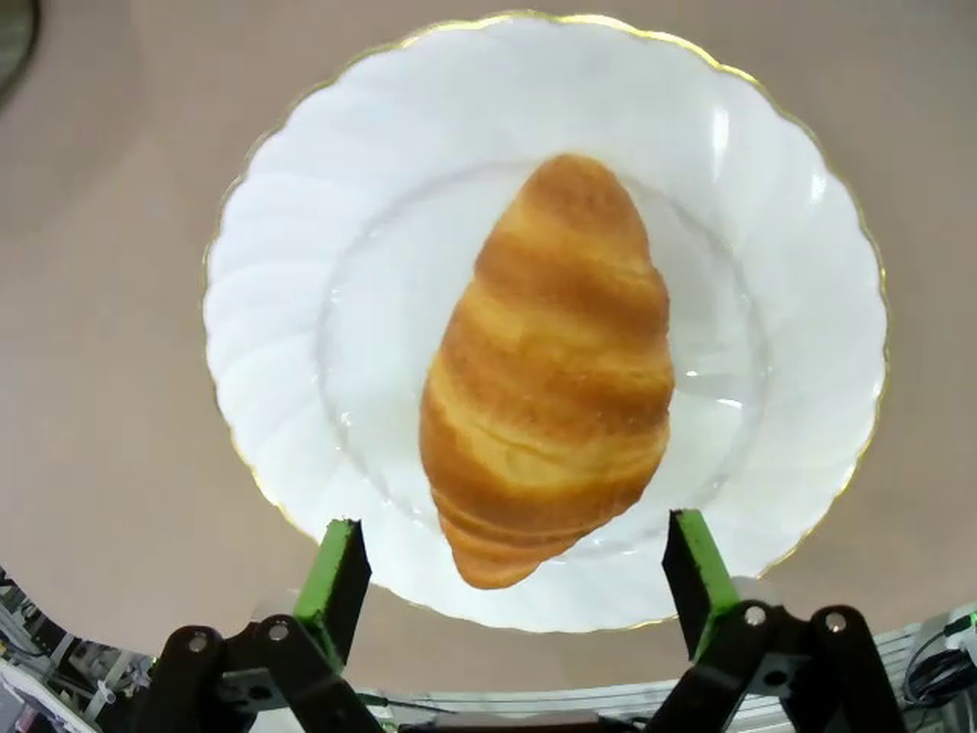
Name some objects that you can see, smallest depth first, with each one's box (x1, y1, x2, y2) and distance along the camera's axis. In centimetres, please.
golden brown bread roll: [420, 154, 673, 588], 12.5 cm
white plate: [205, 14, 887, 632], 15.1 cm

